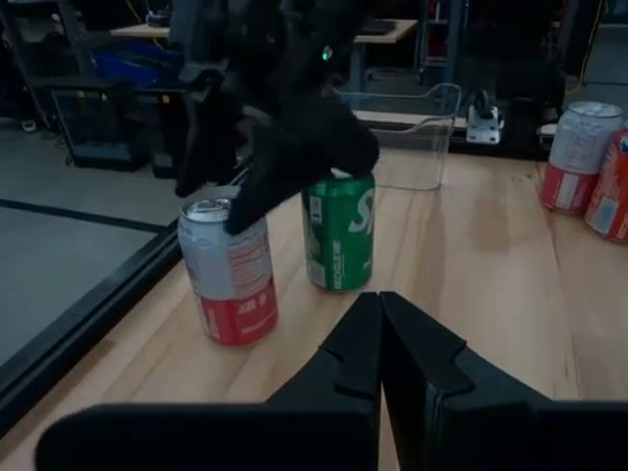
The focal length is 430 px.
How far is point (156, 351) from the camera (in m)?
0.353
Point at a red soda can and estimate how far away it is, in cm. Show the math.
Pixel: (592, 119)
Opposite edges: (554, 208), (598, 102)
Apparent size = √((598 − 554)² + (208 − 102)²) = 115 px
True size ≈ 12.8 cm
Distance = focal length × true size ÷ apparent size = 430 × 12.8 ÷ 115 = 47.9 cm
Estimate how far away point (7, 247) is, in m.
2.045
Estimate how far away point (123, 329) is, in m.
0.376
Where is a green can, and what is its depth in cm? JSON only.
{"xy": [336, 198], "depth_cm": 34.4}
